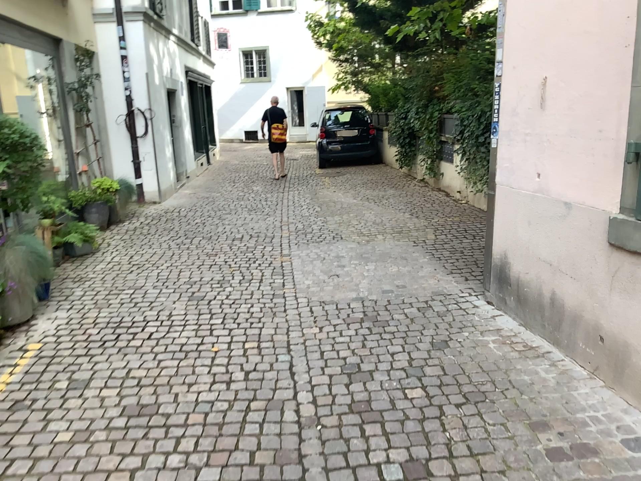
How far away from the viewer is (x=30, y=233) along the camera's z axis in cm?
380

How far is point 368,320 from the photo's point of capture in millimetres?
3742

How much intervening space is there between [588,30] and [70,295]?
406 centimetres

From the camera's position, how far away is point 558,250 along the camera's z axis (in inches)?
119

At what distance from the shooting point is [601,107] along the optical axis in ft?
8.65

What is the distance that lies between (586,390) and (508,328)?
0.81 meters

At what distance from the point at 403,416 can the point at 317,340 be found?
3.26 feet

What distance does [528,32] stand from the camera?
10.4ft

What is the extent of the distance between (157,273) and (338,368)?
2.50 metres

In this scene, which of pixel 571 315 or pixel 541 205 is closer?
pixel 571 315

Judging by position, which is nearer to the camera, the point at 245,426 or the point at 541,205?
the point at 245,426

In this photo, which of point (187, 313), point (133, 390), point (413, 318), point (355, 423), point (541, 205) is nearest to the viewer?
point (355, 423)

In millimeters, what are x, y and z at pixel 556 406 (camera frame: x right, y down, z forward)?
(1166, 799, 2574)

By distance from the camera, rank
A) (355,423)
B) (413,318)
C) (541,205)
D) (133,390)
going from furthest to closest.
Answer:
1. (413,318)
2. (541,205)
3. (133,390)
4. (355,423)

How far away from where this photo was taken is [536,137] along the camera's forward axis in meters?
3.18

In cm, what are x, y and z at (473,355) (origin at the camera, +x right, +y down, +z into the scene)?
(93, 68, 314)

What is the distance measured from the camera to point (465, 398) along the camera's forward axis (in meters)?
2.70

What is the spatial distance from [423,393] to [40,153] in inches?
125

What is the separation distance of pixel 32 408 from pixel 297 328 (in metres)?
1.66

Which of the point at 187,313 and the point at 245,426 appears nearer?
the point at 245,426

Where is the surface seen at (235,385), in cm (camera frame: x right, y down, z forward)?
(-44, 80, 293)

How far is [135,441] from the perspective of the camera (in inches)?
96.0

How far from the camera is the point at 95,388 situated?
9.51ft
